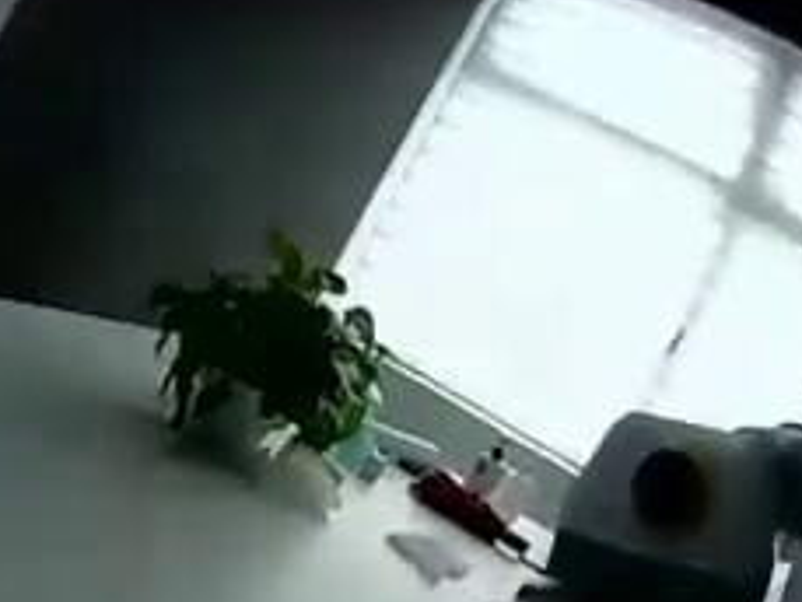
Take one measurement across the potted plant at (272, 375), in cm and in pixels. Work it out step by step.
Actual size ≈ 30.7 cm
Edges: (224, 273), (306, 447)
Size in pixels = √((306 - 224)² + (447 - 273)²) = 192 px
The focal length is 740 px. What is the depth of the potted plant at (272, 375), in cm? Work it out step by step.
Distance = focal length × actual size / size in pixels = 740 × 30.7 / 192 = 118.3 cm
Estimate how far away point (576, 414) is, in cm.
245.6
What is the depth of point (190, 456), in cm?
111.8
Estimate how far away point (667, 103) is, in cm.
236.4
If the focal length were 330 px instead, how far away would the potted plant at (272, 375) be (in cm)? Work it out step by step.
Distance = focal length × actual size / size in pixels = 330 × 30.7 / 192 = 52.8 cm
